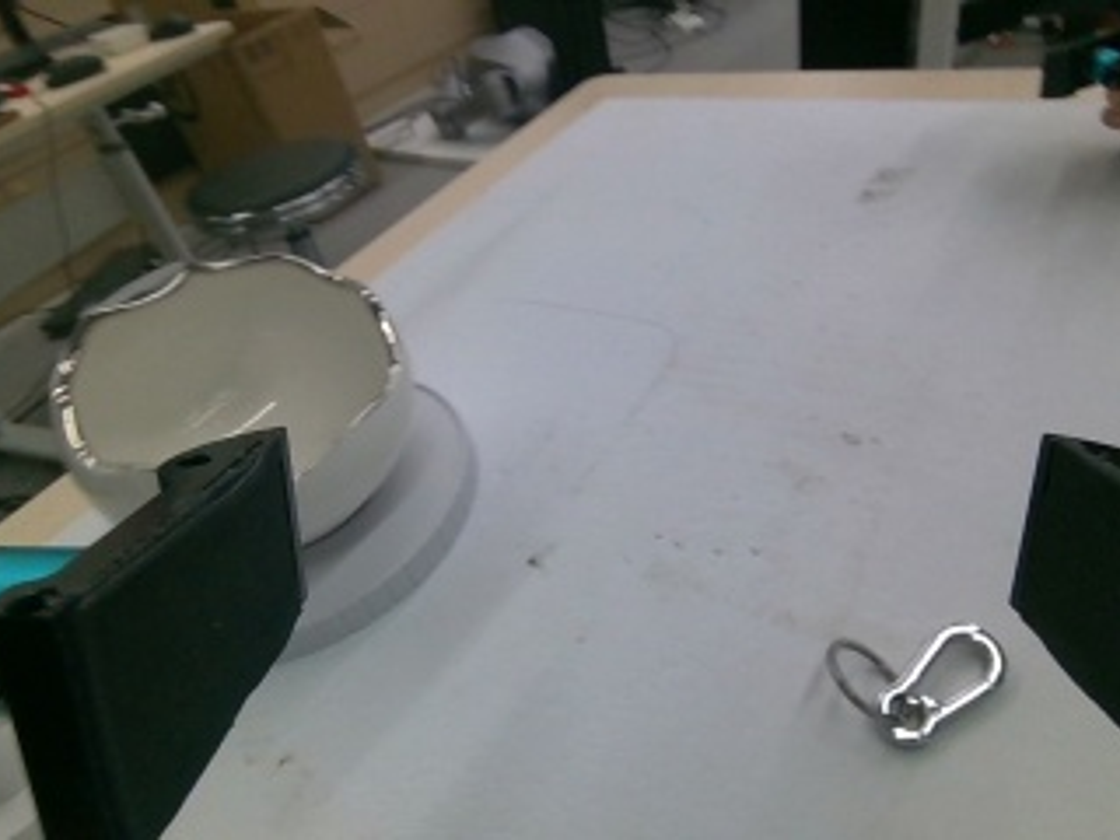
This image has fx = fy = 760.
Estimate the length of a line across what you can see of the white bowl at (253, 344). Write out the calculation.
True size ~ 13.1 cm
Edges: (57, 364), (407, 414)
Size in pixels = sqrt((407 - 57)**2 + (414 - 364)**2) = 354 px
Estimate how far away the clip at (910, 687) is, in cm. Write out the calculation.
True size ~ 4.8 cm
Edges: (850, 696), (1002, 675)
Size in pixels = sqrt((1002 - 850)**2 + (696 - 675)**2) = 153 px
Depth = focal length * true size / size in pixels = 760 * 4.8 / 153 = 23.8 cm
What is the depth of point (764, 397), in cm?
36.8
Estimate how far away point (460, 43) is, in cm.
309.9
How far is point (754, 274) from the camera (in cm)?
46.4
